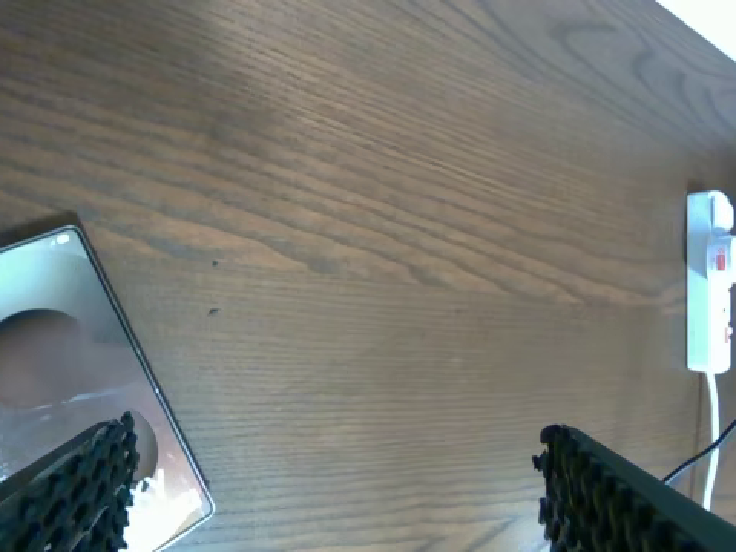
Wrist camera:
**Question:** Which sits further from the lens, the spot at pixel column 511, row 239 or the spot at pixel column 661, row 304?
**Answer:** The spot at pixel column 661, row 304.

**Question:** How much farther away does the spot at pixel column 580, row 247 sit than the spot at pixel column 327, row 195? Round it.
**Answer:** About 16 centimeters.

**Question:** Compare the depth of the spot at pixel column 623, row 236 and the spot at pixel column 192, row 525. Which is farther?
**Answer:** The spot at pixel column 623, row 236.

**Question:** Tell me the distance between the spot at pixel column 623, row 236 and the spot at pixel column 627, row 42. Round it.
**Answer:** About 21 centimeters.

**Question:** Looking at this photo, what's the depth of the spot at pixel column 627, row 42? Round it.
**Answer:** About 54 centimeters.

